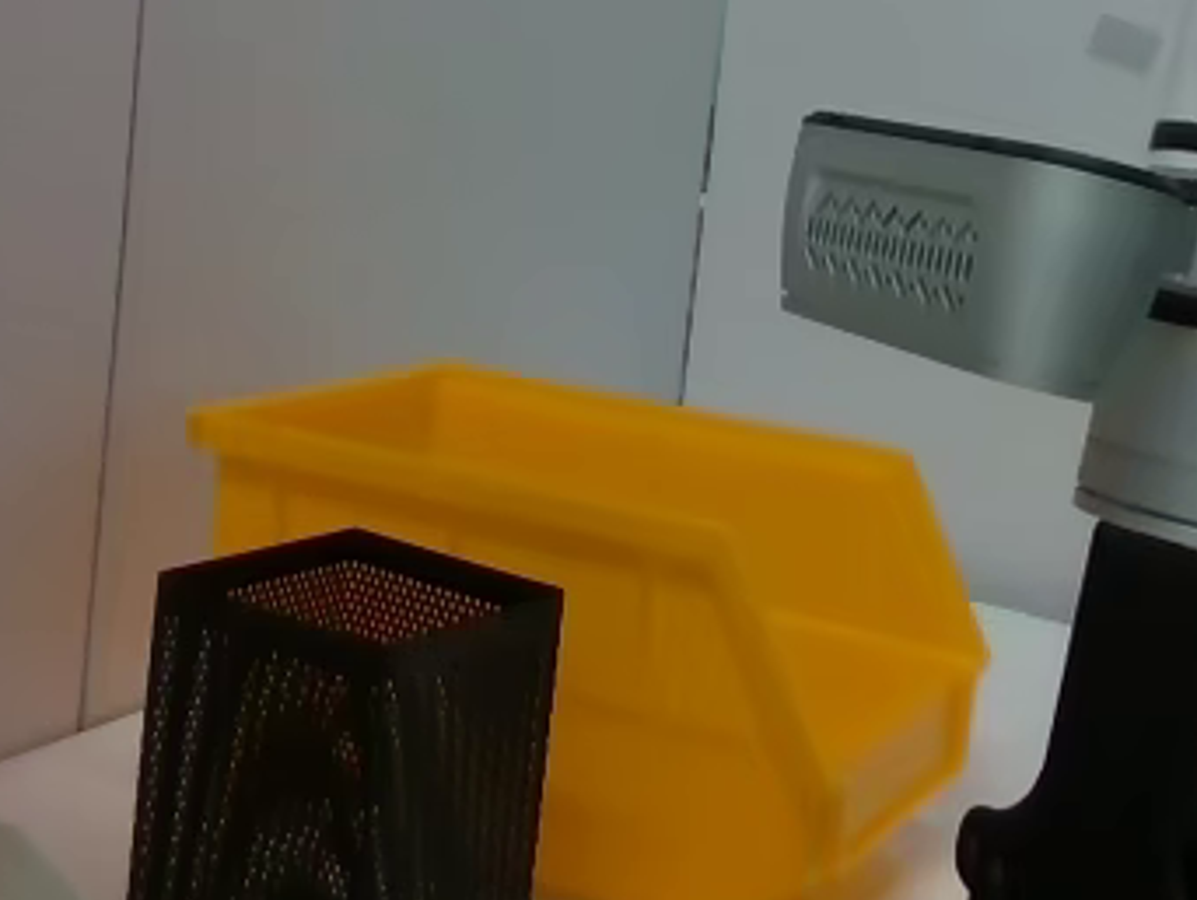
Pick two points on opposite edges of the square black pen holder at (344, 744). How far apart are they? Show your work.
True size ≈ 9.5 cm
Edge pixels: (142, 776), (535, 818)
Apparent size = √((535 − 142)² + (818 − 776)²) = 395 px
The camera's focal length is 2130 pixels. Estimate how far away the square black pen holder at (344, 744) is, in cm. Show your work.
Distance = focal length × true size ÷ apparent size = 2130 × 9.5 ÷ 395 = 51.2 cm
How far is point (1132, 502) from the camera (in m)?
0.429
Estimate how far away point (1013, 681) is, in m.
0.869
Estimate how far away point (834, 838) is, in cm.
57.5
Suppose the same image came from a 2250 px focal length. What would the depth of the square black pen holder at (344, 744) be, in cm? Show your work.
Distance = focal length × true size ÷ apparent size = 2250 × 9.5 ÷ 395 = 54.1 cm
